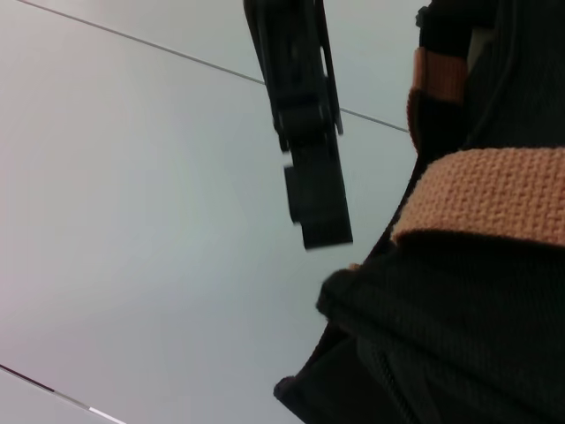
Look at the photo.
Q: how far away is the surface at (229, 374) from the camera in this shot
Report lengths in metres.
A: ~0.477 metres
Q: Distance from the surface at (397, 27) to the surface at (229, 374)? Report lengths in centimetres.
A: ~39.1 centimetres
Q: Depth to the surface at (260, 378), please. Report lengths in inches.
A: ~18.7 inches
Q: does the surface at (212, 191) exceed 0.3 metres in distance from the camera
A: yes
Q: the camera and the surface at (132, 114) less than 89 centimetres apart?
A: yes
